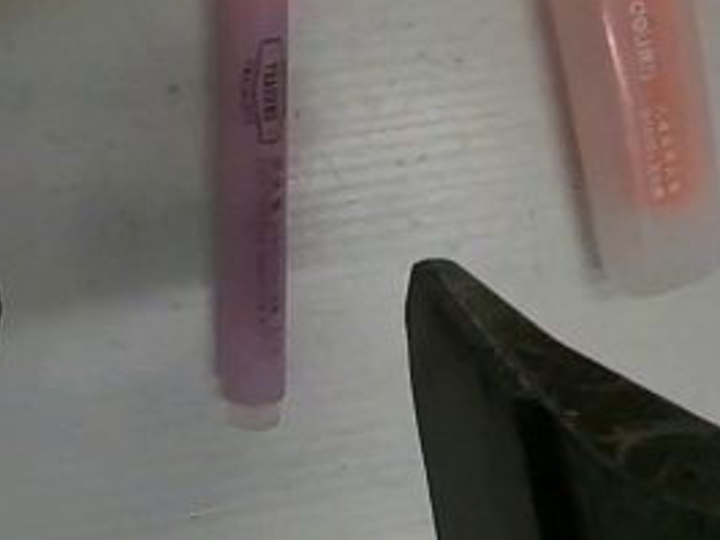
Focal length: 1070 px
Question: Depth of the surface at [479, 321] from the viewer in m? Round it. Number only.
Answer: 0.12

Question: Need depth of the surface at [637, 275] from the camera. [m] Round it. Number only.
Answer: 0.20

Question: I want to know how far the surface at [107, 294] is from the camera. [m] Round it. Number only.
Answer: 0.18

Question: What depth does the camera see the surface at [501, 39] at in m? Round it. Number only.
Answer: 0.19

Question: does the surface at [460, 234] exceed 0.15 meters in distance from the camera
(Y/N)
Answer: Y

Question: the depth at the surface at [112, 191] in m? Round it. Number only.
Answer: 0.18

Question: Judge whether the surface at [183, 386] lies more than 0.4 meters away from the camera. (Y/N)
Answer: N

